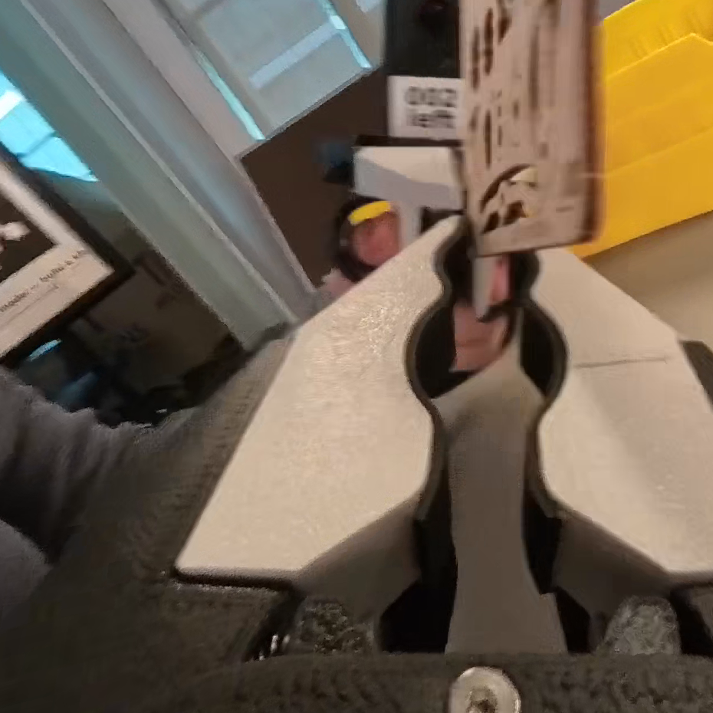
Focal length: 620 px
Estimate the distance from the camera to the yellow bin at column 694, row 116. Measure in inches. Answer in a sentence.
The camera is 11.1 inches from the yellow bin at column 694, row 116.
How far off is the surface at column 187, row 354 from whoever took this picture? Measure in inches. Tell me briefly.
That's 141.9 inches.
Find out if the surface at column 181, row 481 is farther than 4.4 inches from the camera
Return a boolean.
False
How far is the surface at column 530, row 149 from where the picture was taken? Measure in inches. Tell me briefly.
Around 3.2 inches.
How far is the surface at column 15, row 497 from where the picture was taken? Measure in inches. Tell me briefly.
Estimated at 16.6 inches.
